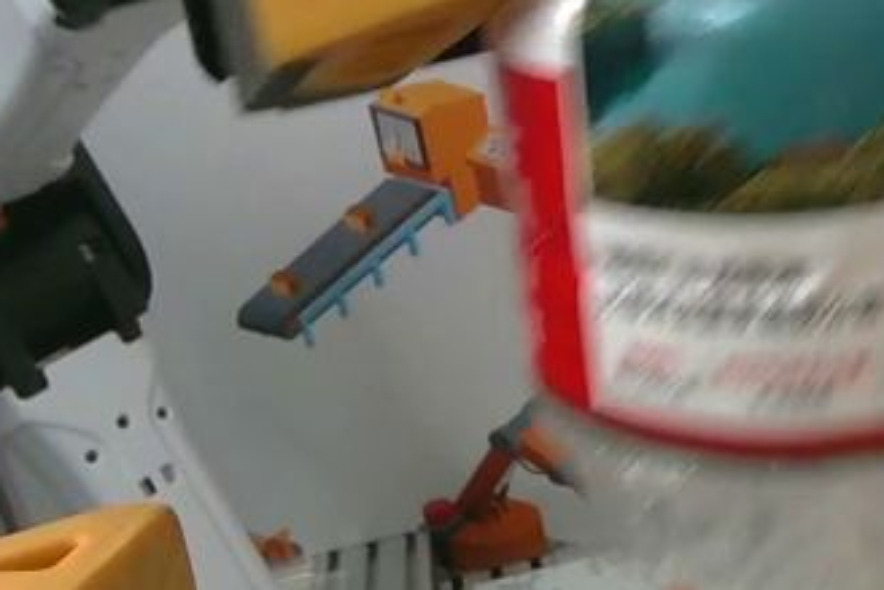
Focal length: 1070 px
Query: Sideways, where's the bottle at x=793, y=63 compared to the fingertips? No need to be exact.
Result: Right 2 centimetres.
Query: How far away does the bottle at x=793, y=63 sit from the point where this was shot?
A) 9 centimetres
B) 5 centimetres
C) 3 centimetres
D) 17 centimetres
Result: A
